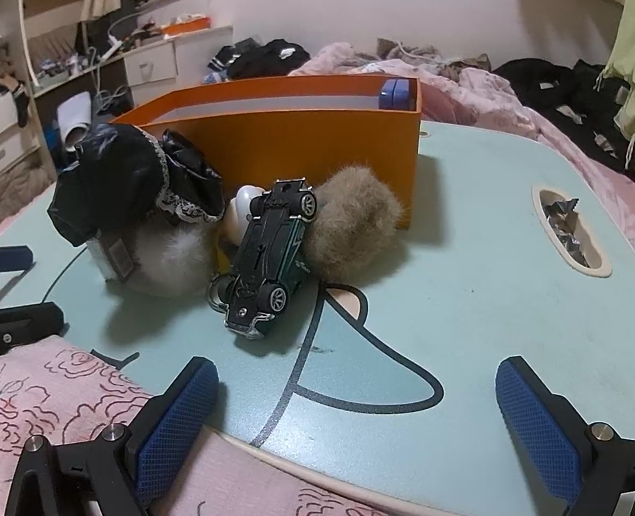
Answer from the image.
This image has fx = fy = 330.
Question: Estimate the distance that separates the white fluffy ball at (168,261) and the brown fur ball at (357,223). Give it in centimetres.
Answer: The distance is about 8.7 centimetres.

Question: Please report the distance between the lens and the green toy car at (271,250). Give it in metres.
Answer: Maybe 0.135 metres.

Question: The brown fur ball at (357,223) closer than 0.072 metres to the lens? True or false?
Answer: False

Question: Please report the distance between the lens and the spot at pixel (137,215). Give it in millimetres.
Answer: About 130 millimetres.

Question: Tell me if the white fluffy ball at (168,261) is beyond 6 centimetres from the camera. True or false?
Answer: True

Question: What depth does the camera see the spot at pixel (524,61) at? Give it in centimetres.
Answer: It's 91.7 centimetres away.

